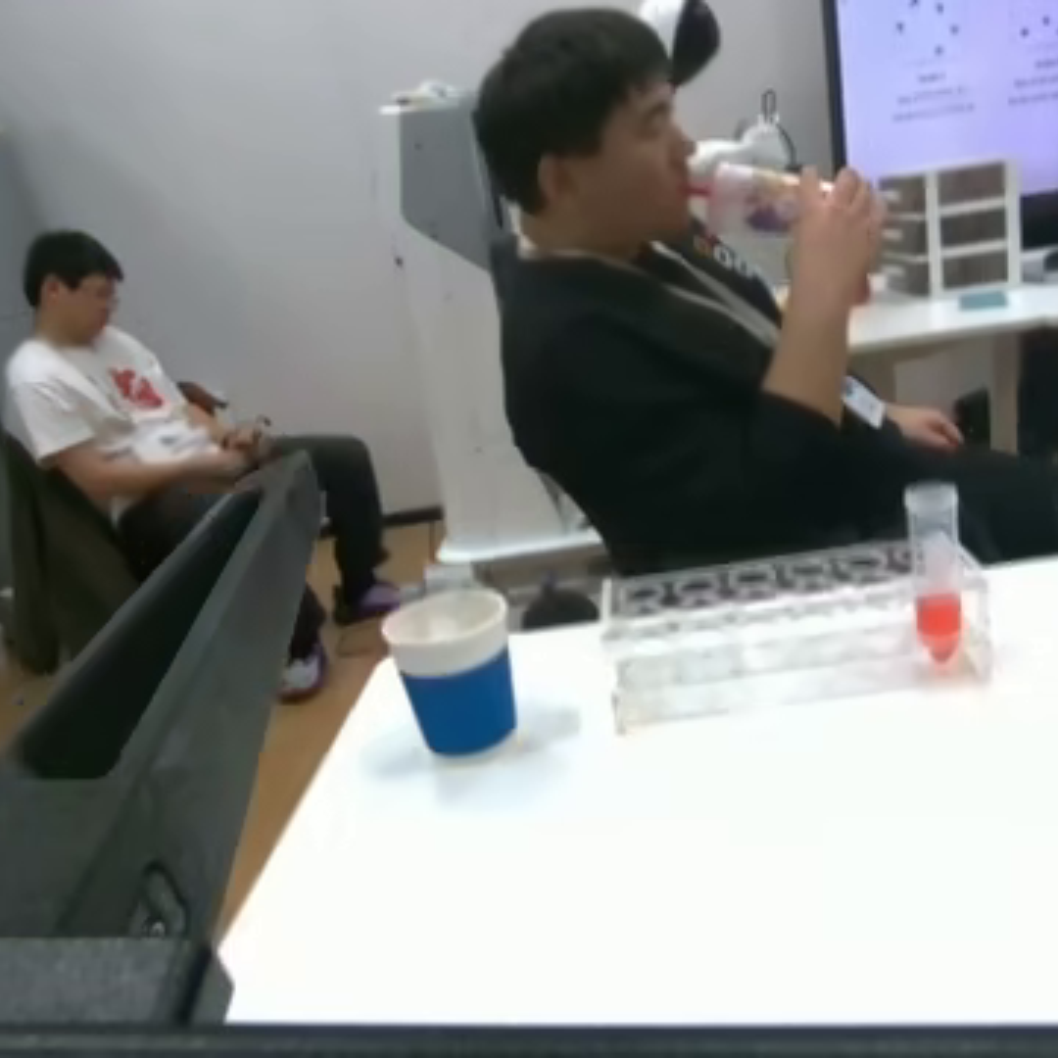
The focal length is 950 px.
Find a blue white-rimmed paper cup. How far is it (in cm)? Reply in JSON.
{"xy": [448, 633], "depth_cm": 60.6}
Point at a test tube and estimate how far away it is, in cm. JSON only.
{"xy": [933, 498], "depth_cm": 56.9}
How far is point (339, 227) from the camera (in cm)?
329.5
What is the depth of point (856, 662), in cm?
60.6
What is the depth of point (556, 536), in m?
2.303
